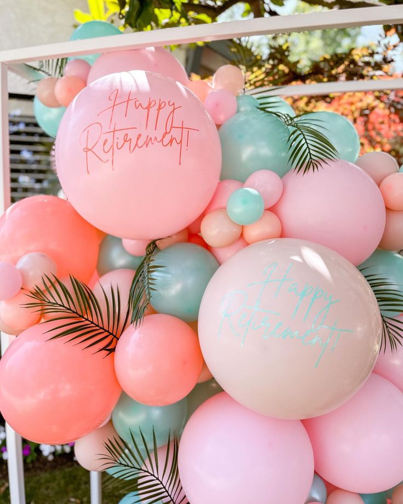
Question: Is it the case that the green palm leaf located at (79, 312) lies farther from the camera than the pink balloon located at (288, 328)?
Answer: yes

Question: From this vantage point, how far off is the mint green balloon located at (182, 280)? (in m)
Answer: Estimated at 1.705 metres.

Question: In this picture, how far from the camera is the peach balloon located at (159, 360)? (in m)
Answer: The camera is 1.622 metres from the peach balloon located at (159, 360).

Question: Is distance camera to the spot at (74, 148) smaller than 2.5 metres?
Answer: yes

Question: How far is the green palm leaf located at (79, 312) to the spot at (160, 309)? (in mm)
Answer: Close to 205 millimetres.

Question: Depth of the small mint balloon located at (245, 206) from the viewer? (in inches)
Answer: Close to 63.5 inches.

